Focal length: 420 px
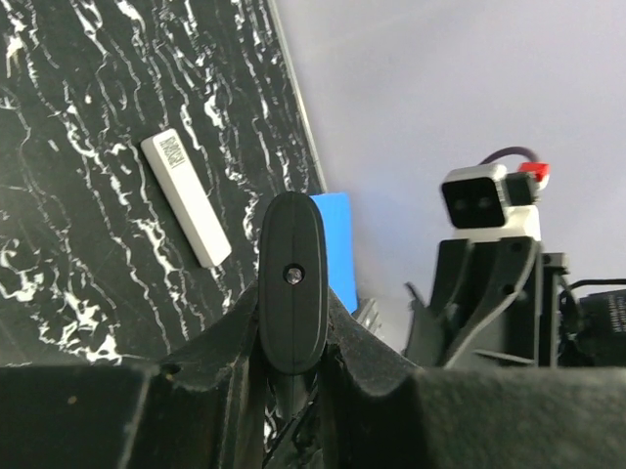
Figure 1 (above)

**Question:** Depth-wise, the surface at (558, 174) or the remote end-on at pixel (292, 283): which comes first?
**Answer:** the remote end-on at pixel (292, 283)

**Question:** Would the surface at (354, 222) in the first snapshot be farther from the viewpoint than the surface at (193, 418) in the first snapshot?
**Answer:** yes

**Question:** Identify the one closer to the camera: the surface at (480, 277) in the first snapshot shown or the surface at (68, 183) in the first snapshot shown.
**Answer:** the surface at (480, 277) in the first snapshot shown

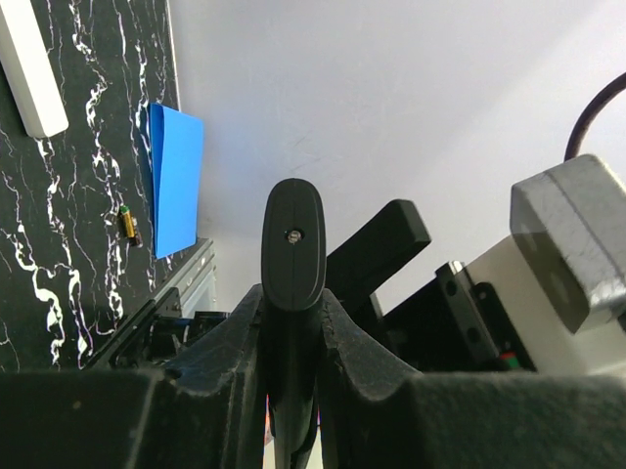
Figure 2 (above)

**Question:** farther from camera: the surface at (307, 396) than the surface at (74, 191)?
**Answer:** no

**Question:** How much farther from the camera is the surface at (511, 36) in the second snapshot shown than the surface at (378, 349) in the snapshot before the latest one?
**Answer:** 57.2 cm

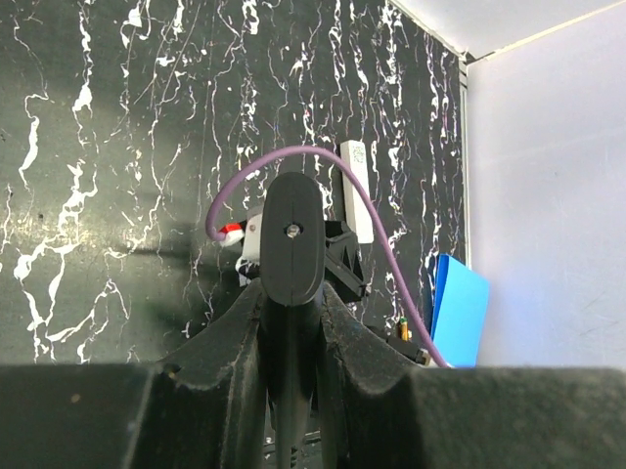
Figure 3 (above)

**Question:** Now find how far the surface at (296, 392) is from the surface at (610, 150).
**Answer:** 86.0 cm

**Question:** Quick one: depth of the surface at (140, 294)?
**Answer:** 40.3 cm

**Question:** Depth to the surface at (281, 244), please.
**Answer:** 9.6 cm

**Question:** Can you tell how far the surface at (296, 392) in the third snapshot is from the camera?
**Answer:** 10.8 cm

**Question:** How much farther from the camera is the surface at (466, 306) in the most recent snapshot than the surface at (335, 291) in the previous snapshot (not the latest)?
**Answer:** 61.4 cm

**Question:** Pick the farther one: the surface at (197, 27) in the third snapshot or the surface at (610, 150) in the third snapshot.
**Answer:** the surface at (610, 150) in the third snapshot

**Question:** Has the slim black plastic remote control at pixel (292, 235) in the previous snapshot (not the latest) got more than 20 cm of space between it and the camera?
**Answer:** no

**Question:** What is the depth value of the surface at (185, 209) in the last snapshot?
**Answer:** 44.4 cm

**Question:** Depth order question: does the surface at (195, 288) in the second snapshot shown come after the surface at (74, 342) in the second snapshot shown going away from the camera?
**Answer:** yes

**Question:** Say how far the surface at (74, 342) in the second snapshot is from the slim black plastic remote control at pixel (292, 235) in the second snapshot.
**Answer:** 44.5 cm

